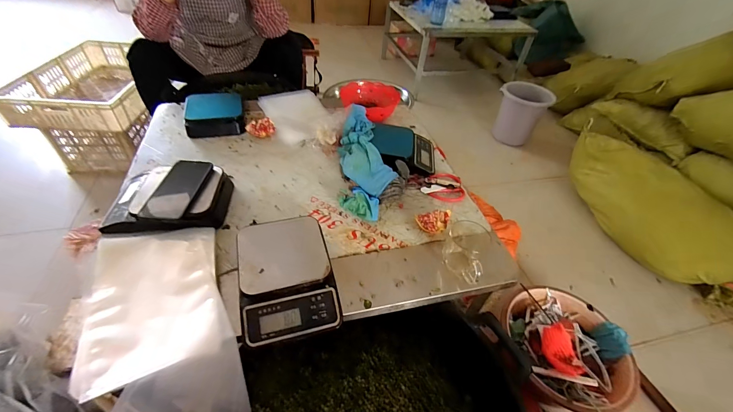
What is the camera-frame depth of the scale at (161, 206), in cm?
64.4
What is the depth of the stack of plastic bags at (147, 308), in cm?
50.2
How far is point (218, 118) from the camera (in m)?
0.869
